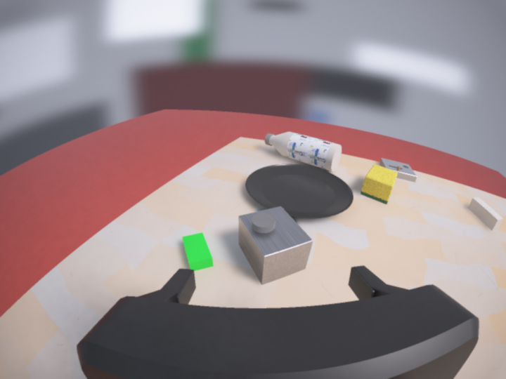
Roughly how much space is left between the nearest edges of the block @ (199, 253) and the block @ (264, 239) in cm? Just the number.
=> 3.8
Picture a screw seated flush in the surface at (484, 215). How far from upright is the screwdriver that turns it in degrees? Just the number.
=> 89
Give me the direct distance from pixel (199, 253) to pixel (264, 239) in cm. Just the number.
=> 7.5
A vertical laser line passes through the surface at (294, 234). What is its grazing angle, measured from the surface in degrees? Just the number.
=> 90
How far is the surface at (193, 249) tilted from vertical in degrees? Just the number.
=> 90
